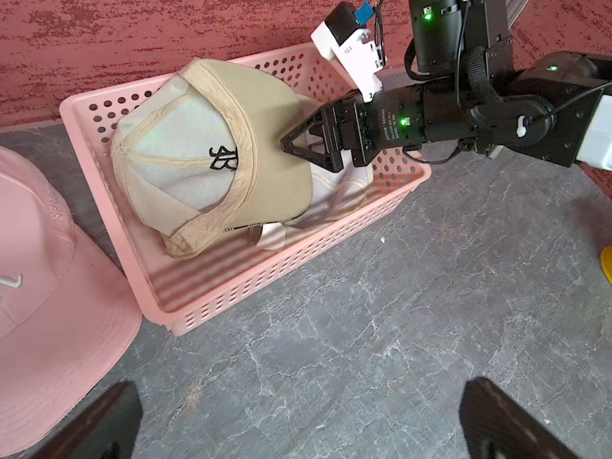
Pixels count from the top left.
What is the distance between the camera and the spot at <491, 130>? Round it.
27 centimetres or so.
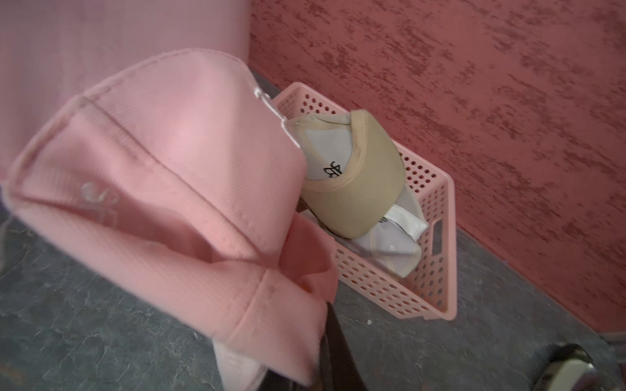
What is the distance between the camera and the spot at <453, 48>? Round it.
34 centimetres or so.
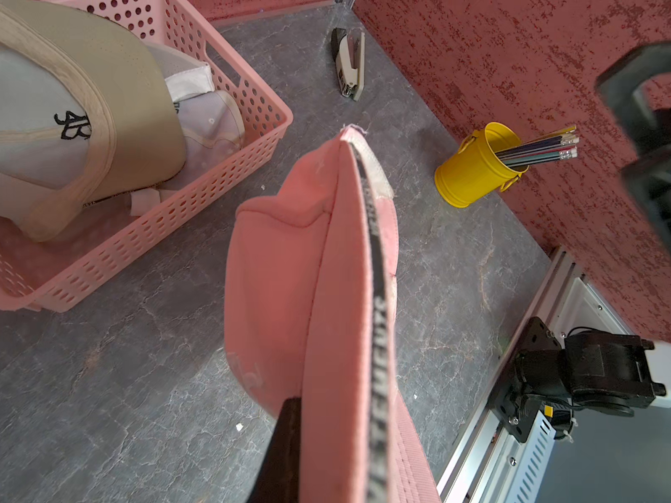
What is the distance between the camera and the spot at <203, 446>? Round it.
28 centimetres or so.
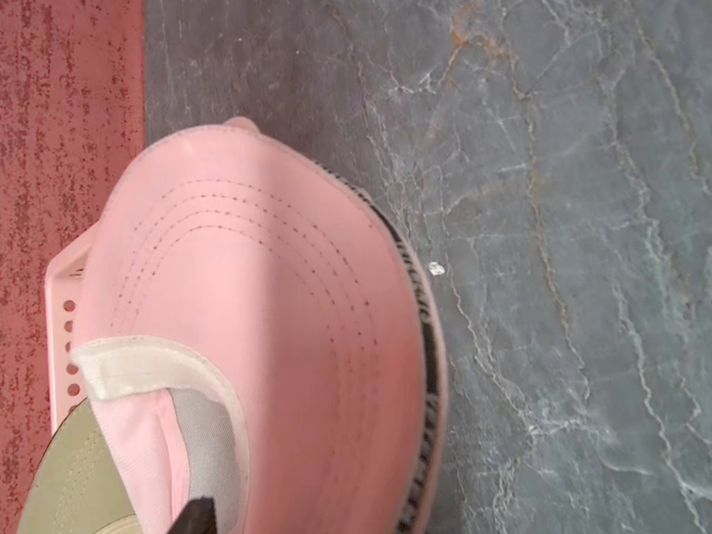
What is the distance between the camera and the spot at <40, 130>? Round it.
33 centimetres or so.
